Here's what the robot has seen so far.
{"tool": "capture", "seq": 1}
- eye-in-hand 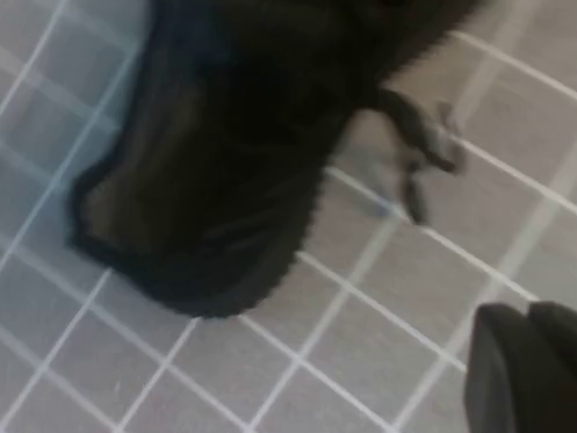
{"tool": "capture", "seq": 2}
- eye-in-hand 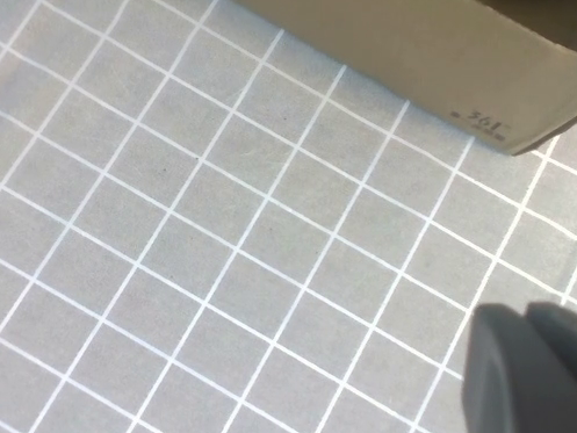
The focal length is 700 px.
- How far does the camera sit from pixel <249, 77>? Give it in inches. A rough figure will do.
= 18
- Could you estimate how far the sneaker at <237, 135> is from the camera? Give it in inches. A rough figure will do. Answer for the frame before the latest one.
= 12
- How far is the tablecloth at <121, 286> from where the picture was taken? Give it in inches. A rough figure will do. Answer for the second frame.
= 16
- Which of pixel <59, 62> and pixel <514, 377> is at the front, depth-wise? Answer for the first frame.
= pixel <514, 377>
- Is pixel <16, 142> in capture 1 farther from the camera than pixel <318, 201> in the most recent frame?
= No
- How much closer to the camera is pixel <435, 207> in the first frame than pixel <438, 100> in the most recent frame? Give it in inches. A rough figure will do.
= 6
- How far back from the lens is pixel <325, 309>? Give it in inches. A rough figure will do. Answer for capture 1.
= 12
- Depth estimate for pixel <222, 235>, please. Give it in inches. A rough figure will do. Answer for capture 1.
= 12
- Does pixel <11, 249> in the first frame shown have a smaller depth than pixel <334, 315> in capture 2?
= Yes
